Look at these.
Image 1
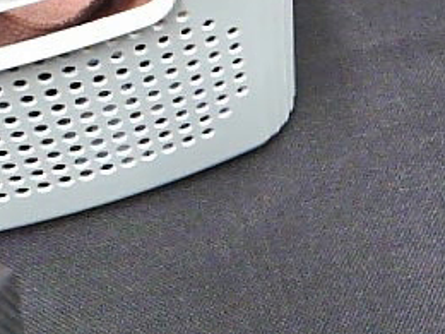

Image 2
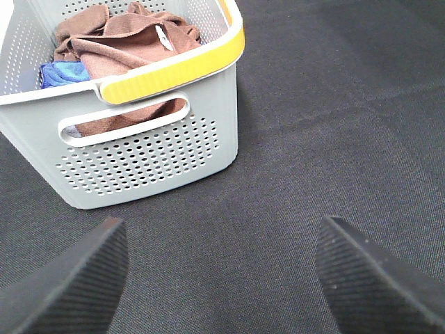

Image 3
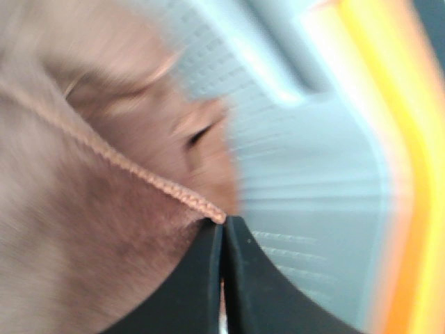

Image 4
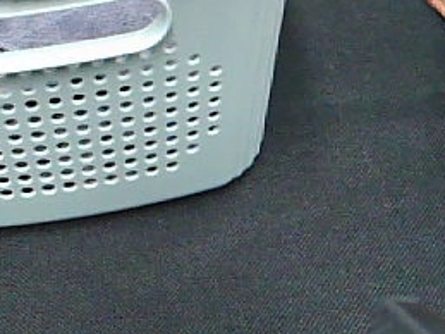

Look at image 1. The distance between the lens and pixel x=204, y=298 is 40 centimetres.
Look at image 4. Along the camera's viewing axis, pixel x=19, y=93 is 35 centimetres out.
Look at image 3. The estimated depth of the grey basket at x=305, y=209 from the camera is 23 centimetres.
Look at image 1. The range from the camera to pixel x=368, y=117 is 45 centimetres.
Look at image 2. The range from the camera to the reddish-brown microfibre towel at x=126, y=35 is 50 centimetres.
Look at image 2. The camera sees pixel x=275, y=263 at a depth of 36 centimetres.
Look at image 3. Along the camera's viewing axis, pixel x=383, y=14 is 15 centimetres out.
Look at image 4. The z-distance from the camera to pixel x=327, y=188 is 45 centimetres.
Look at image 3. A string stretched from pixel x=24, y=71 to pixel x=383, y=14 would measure 17 centimetres.
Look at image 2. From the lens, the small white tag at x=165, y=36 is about 51 centimetres away.
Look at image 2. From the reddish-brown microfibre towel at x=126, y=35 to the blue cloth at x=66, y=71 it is 10 centimetres.
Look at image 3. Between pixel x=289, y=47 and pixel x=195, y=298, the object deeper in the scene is pixel x=289, y=47.
